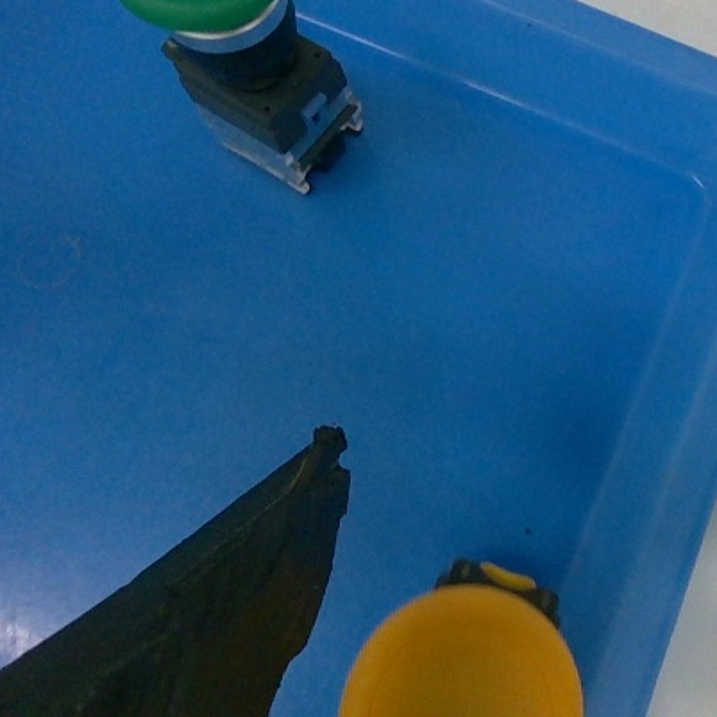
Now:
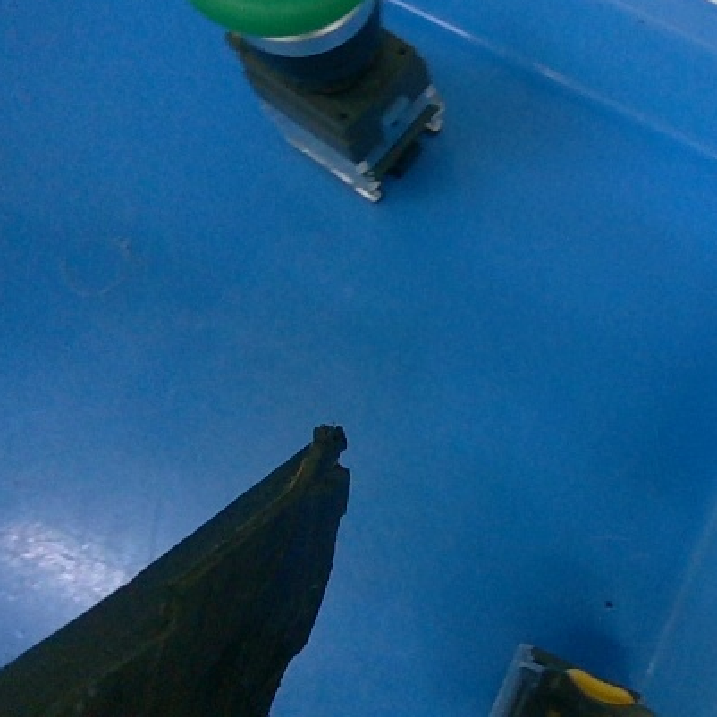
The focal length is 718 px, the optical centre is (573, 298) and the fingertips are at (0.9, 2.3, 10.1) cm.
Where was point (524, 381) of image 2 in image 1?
[448, 349]
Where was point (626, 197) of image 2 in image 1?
[530, 181]
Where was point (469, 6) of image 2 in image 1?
[384, 23]
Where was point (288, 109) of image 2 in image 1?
[220, 110]
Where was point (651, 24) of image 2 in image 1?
[537, 26]
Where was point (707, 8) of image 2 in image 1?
[586, 10]
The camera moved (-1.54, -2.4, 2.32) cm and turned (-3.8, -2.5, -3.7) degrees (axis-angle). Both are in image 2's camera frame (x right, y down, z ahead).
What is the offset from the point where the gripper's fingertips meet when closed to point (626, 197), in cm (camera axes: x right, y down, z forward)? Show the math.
In image 1: (530, 181)
Lens distortion: small
Without the rotation = (530, 181) rotated by (3.8, 2.5, 3.7) degrees = (570, 130)
Parallax in y = 130 - 197 = -67 px
Pixels from centre = 130 - 298 = -168 px
Depth = (focal length * move down - pixels from centre * move ahead) / parallax = (718 * (-2.4) - (-168) * 2.32) / (-67) = (-1723.2 - (-389.76)) / (-67) = -1333.44 / (-67) = 19.9 cm
Right of the camera = (x - centre x) * depth / focal length = (626 - 573) * 19.9 / 718 = 1.5 cm
Down from the camera = (y - centre y) * depth / focal length = (197 - 298) * 19.9 / 718 = -2.8 cm
Offset = (right, down, depth) - fingertips = (1.5, -2.8, 19.9) - (0.9, 2.3, 10.1) = (0.6, -5.1, 9.8) cm
Between the fingers? no
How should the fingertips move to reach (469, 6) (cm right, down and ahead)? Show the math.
In image 1: (384, 23)
Lens distortion: small
Without the rotation = (384, 23) rotated by (3.8, 2.5, 3.7) degrees = (432, -41)
Parallax in y = -41 - 6 = -47 px
Pixels from centre = -41 - 298 = -339 px
Depth = (focal length * move down - pixels from centre * move ahead) / parallax = (718 * (-2.4) - (-339) * 2.32) / (-47) = (-1723.2 - (-786.48)) / (-47) = -936.72 / (-47) = 19.9 cm
Right of the camera = (x - centre x) * depth / focal length = (469 - 573) * 19.9 / 718 = -2.9 cm
Down from the camera = (y - centre y) * depth / focal length = (6 - 298) * 19.9 / 718 = -8.1 cm
Offset = (right, down, depth) - fingertips = (-2.9, -8.1, 19.9) - (0.9, 2.3, 10.1) = (-3.8, -10.4, 9.8) cm
Between the fingers? no
